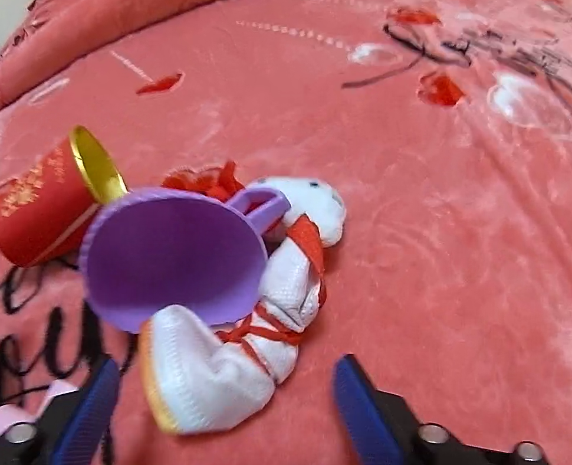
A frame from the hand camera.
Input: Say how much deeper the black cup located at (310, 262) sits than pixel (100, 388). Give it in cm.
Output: Black cup not found.
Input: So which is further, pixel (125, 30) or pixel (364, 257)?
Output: pixel (125, 30)
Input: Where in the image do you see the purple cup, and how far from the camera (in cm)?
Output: (170, 263), 13.8 centimeters
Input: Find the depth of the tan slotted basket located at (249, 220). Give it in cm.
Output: Not in this picture.
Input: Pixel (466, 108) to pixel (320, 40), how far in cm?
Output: 20.7
